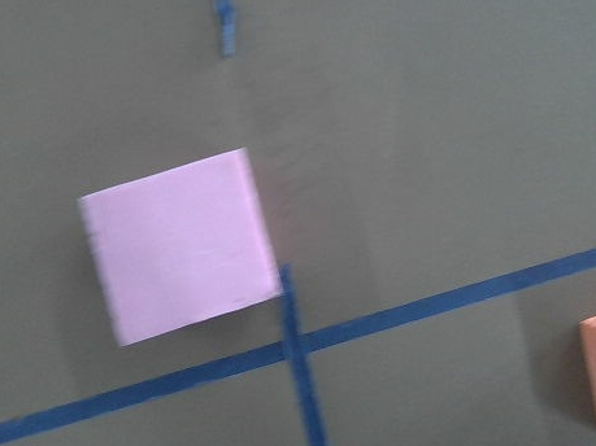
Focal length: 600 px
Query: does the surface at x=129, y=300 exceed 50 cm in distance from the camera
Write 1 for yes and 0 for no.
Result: 0
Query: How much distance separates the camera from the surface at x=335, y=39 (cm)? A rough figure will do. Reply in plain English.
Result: The distance between the lens and the surface at x=335, y=39 is 30 cm.
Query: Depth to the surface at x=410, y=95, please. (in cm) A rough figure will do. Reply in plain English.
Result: In this image, the depth of the surface at x=410, y=95 is roughly 30 cm.
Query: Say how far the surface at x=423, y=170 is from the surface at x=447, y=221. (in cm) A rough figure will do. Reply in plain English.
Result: Between the surface at x=423, y=170 and the surface at x=447, y=221, the distance is 3 cm.
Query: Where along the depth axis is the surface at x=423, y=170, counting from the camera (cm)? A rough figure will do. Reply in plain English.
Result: From where the picture was taken, the surface at x=423, y=170 is about 30 cm away.
